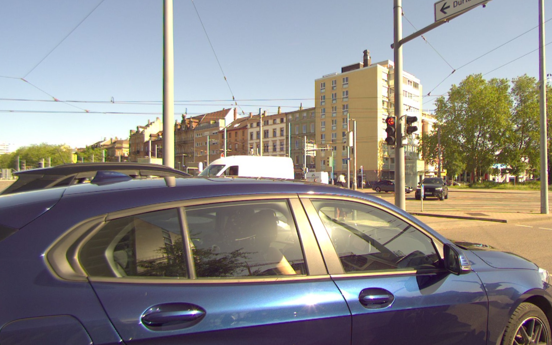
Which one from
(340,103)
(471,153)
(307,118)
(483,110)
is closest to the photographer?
(483,110)

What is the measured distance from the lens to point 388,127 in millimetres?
10097

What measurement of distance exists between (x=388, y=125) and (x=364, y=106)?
61.1 metres

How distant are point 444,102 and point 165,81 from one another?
69.3 metres

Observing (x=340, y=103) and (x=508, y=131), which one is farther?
(x=340, y=103)

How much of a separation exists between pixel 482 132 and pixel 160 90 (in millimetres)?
71412

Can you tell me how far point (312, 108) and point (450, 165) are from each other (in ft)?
107

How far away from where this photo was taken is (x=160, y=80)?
8737 mm

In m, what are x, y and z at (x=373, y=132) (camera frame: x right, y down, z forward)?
(18.88, -7.43, 67.09)

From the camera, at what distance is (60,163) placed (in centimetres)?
431

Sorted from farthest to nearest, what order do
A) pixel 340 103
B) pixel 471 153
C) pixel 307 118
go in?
pixel 307 118 → pixel 340 103 → pixel 471 153

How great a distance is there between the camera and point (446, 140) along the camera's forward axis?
2472 inches

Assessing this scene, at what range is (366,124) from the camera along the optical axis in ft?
223

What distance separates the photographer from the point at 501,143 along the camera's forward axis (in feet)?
200

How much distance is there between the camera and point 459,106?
63727 mm

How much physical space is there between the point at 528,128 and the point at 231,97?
66414 millimetres

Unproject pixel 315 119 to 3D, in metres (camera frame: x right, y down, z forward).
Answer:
(8.88, -11.31, 77.40)

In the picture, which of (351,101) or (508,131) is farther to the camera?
(351,101)

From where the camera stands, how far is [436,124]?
6015 cm

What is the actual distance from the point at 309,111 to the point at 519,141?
41567mm

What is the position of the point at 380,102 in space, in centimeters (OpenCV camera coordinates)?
(2052, -1305, 6775)

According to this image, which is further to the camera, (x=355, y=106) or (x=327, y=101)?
(x=327, y=101)

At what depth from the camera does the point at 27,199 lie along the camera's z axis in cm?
153
